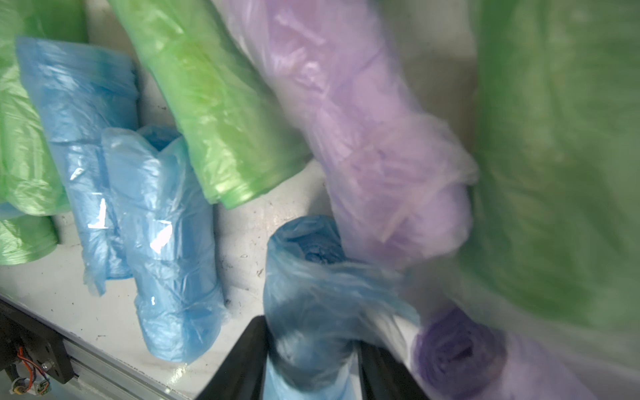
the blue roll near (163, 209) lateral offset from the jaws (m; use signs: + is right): -0.06
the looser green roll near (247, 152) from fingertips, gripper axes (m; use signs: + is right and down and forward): (-0.02, -0.07, 0.01)
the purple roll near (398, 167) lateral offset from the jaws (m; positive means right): 0.02
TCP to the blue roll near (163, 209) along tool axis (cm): 2
